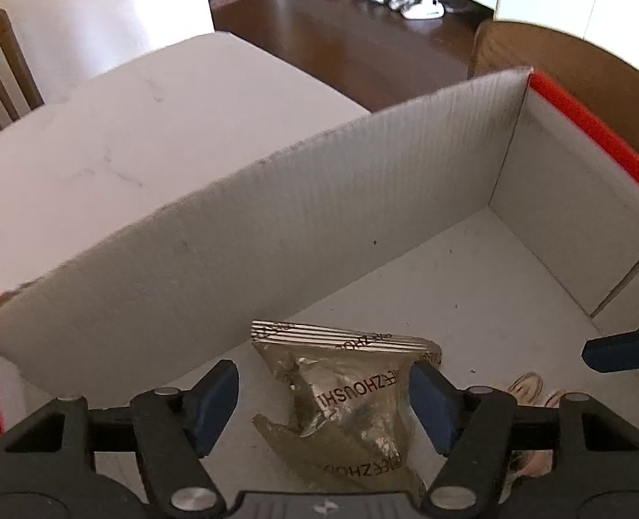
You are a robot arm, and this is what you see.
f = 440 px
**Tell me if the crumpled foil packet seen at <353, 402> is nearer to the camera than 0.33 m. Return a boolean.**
True

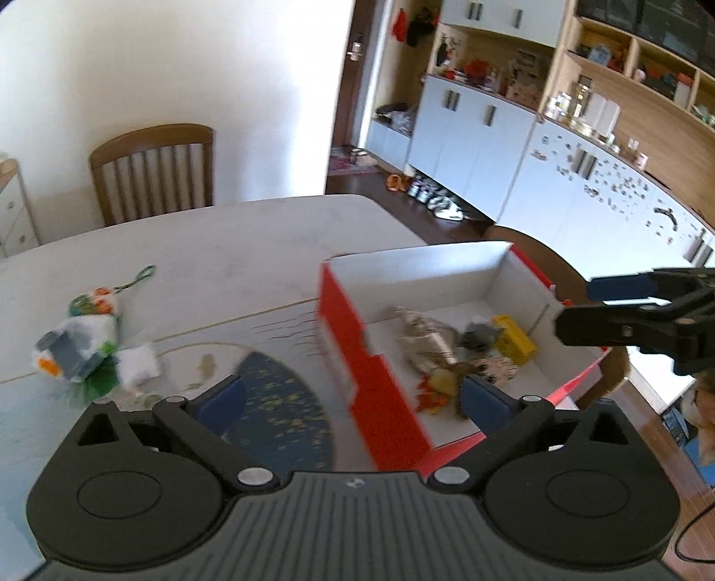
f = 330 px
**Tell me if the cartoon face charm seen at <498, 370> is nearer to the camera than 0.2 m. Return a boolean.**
False

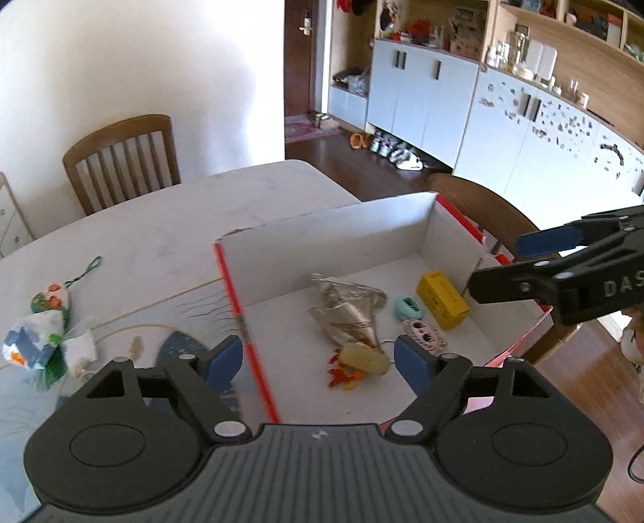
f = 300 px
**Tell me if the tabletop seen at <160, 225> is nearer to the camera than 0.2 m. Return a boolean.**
False

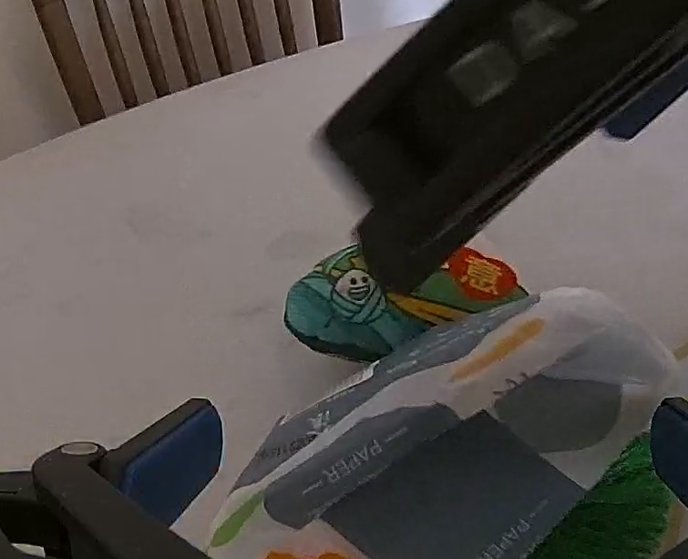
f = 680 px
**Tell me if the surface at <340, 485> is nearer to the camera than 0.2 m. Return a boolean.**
True

